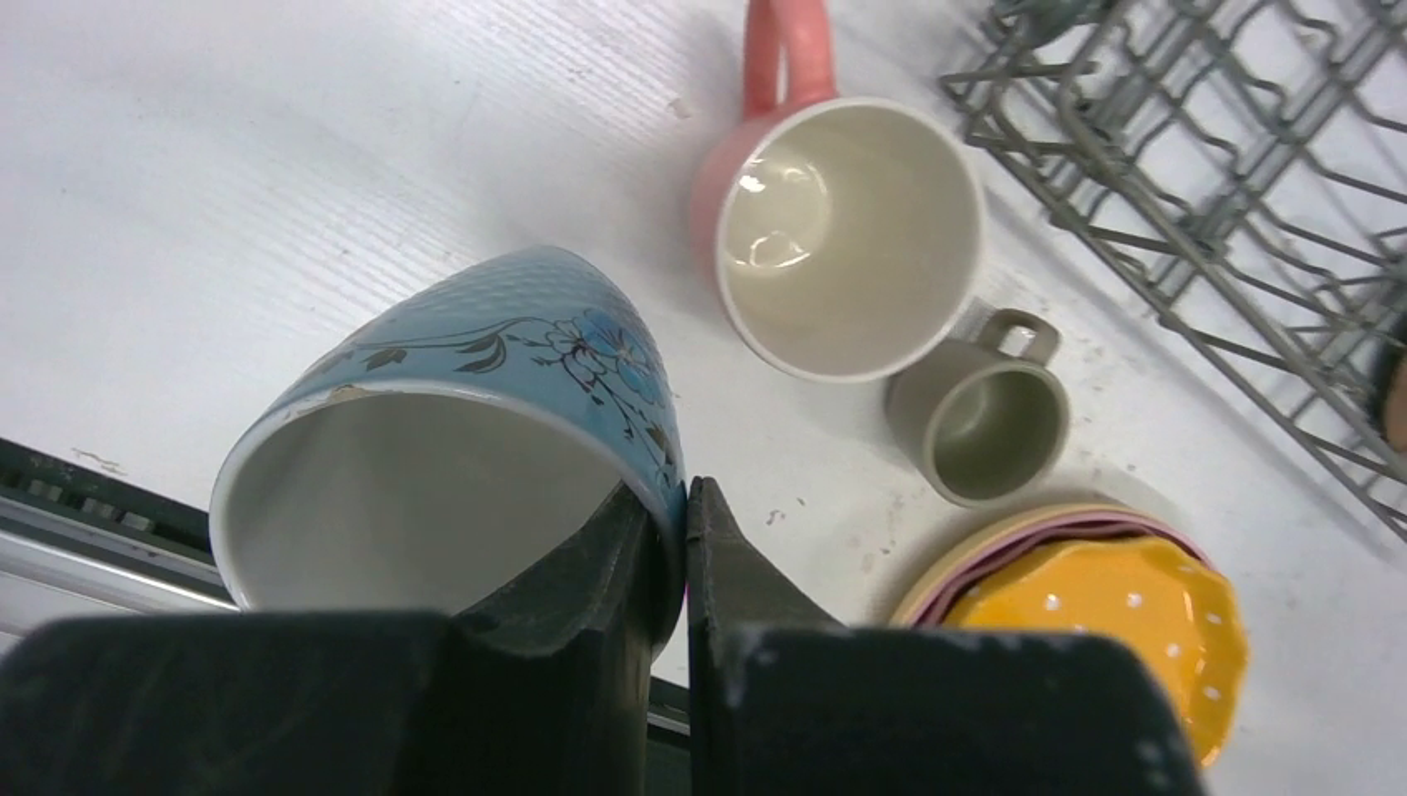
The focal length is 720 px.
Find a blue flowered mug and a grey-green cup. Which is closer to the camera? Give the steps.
Blue flowered mug: at (457, 435), depth: about 17.5 cm
Grey-green cup: at (999, 427), depth: about 33.3 cm
Compare the depths: 17.5 < 33.3
Closer to the camera: blue flowered mug
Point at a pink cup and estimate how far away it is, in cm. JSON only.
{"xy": [837, 214], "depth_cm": 29.7}
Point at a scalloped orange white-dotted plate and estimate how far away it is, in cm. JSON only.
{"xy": [1125, 589], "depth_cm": 35.8}
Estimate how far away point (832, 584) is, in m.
0.38
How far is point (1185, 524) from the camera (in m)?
0.41
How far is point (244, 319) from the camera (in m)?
0.28
